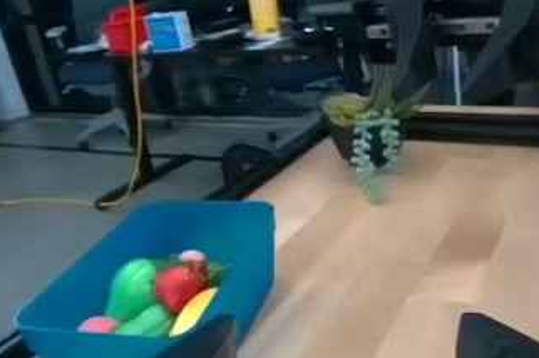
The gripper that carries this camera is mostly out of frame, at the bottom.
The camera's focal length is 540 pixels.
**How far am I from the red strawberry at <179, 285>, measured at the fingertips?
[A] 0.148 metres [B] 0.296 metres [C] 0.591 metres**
B

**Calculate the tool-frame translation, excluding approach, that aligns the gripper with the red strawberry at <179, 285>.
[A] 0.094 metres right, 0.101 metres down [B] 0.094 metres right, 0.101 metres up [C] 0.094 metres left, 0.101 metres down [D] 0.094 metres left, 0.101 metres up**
C

